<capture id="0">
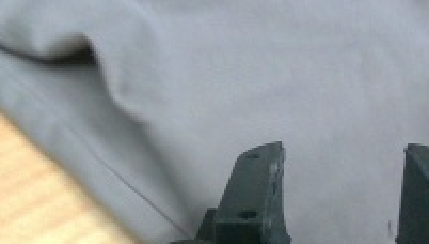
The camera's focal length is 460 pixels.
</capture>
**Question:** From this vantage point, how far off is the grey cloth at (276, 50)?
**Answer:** 7.7 inches

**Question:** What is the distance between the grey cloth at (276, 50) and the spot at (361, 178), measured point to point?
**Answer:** 2.7 inches

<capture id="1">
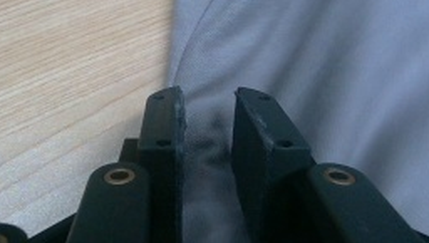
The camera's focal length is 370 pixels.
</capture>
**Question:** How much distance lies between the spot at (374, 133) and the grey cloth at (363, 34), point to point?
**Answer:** 1.6 inches

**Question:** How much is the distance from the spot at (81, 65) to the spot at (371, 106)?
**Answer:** 3.8 inches

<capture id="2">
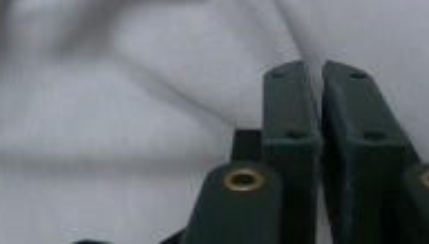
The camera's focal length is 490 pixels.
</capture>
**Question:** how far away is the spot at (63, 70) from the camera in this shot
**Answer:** 5.8 inches

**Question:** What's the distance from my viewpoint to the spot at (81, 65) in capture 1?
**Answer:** 4.9 inches

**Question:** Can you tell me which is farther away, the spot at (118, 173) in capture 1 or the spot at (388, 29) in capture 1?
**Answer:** the spot at (388, 29) in capture 1

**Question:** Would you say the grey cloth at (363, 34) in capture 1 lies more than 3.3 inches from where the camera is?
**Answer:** yes

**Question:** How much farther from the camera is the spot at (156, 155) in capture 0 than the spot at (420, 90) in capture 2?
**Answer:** 1.5 inches

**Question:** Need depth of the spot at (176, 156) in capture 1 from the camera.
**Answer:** 2.9 inches

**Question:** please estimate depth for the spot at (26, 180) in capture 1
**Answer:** 4.1 inches

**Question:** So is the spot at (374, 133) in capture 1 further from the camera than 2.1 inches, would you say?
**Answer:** yes

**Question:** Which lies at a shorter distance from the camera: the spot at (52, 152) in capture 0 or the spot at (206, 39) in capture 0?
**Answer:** the spot at (52, 152) in capture 0

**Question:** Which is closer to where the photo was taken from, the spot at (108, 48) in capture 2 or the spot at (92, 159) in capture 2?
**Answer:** the spot at (92, 159) in capture 2

